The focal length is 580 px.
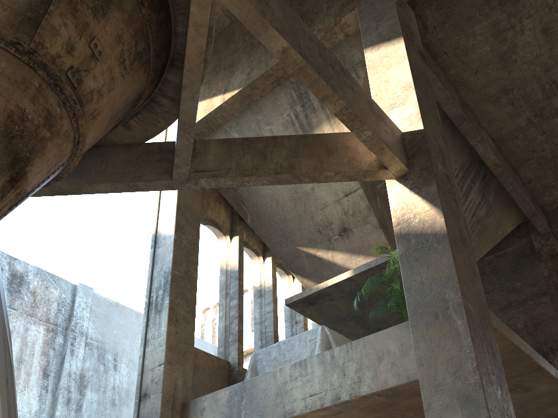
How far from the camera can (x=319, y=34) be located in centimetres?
986

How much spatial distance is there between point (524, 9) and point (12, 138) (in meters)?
8.20

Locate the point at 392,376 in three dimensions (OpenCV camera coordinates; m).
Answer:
(1.26, 1.84, 6.21)

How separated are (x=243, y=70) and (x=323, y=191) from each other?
2.65m

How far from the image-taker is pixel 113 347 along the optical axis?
51.6 m

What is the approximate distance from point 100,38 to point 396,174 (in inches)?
142

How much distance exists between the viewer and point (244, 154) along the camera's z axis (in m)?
7.21

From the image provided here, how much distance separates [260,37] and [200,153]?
2.07 m

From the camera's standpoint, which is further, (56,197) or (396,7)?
(56,197)

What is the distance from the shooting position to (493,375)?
5457mm

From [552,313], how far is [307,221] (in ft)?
32.2

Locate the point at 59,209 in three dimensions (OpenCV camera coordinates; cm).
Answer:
(-958, 5, 2551)

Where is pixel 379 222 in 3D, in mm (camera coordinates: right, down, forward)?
(1716, 241, 9920)

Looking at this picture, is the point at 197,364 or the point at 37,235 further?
the point at 37,235

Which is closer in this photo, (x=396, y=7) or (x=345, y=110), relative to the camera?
(x=345, y=110)

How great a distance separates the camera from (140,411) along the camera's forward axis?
8.19 m

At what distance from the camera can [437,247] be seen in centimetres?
621

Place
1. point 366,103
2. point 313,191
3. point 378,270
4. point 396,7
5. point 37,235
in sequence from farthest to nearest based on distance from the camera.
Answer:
point 37,235 > point 313,191 > point 378,270 > point 396,7 > point 366,103

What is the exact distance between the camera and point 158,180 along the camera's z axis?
22.9 ft

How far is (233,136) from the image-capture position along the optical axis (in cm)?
1120

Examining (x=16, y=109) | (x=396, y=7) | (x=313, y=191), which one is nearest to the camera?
(x=16, y=109)

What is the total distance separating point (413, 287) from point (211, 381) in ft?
14.3

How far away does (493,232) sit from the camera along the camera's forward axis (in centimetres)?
1309
